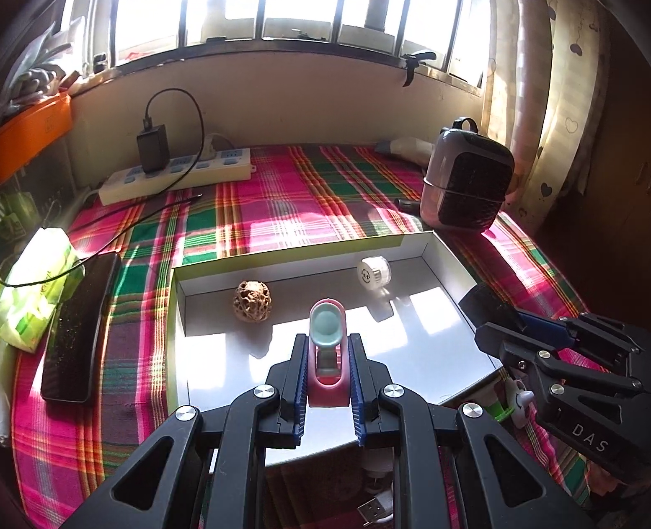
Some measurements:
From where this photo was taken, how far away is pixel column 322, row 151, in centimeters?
About 46.4 centimeters
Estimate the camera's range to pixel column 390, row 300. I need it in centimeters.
About 21.9 centimeters
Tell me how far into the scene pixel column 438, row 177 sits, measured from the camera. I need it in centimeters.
About 26.3 centimeters
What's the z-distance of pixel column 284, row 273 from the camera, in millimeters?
About 217 millimeters
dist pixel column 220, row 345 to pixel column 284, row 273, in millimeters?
About 81 millimeters
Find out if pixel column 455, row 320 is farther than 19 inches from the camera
No
